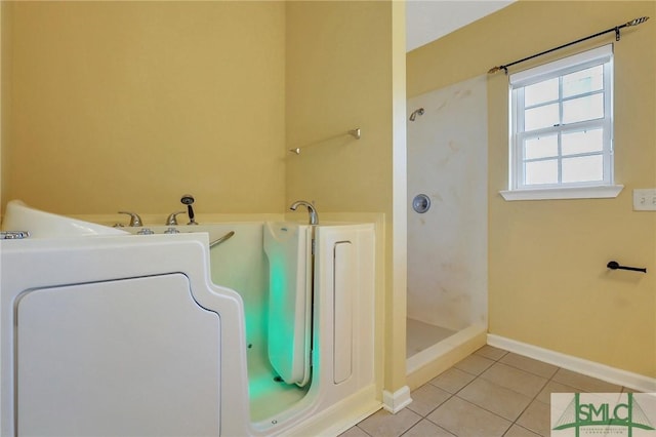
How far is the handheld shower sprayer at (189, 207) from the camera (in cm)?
159.2
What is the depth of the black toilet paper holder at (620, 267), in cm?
159.3
